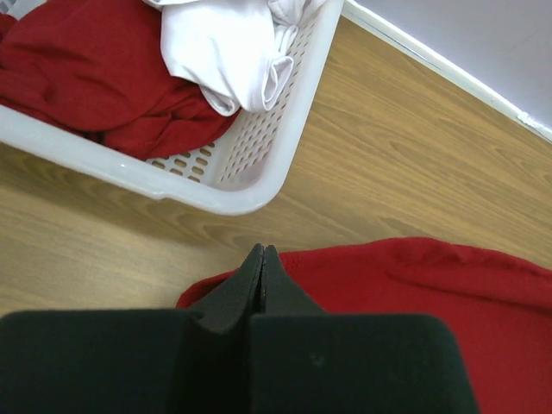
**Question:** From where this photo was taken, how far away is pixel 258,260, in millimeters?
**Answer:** 124 millimeters.

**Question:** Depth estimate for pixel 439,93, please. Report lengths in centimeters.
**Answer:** Somewhere near 44 centimeters.

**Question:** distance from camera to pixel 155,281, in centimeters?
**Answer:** Roughly 27 centimeters.

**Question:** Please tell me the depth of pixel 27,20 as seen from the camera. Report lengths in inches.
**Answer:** That's 10 inches.

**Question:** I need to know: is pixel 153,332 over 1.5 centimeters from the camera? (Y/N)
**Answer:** Y

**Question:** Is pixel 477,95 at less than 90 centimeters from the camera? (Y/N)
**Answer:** Y

